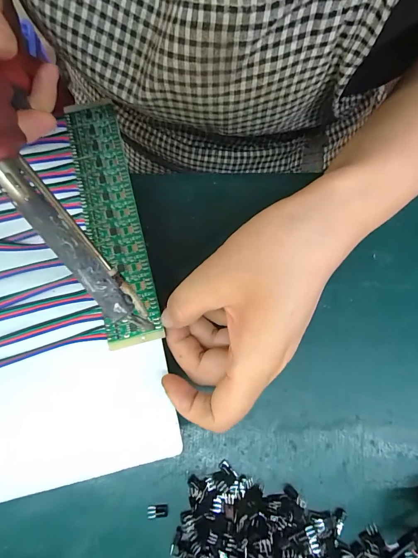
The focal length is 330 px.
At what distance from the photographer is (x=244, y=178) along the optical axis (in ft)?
0.81

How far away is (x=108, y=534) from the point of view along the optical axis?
0.645 ft

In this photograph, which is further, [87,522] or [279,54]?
[87,522]

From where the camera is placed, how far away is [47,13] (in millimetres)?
170

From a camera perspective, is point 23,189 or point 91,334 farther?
point 91,334

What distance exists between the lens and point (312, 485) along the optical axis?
202 millimetres

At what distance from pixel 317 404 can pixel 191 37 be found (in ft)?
0.71

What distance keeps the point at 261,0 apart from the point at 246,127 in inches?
3.04

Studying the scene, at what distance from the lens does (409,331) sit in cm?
22.4

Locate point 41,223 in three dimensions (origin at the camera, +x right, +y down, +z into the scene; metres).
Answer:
(-0.071, -0.023, 0.138)

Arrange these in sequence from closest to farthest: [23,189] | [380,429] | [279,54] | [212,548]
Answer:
[23,189] < [279,54] < [212,548] < [380,429]

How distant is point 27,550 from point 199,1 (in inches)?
11.97

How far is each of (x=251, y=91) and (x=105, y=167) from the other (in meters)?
0.10

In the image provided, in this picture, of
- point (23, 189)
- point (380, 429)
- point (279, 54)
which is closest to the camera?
point (23, 189)

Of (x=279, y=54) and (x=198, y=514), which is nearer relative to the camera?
(x=279, y=54)

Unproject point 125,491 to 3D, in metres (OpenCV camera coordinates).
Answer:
(-0.052, 0.131, 0.203)

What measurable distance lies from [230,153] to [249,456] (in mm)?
237

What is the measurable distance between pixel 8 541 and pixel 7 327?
12.8 cm

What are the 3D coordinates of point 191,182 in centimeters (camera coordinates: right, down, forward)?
(-1.3, -7.4, 25.0)

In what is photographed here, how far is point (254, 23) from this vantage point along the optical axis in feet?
0.46

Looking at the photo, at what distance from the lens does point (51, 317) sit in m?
0.19

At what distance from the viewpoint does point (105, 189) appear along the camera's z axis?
0.684 feet

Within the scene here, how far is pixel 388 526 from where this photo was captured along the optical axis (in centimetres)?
19.5
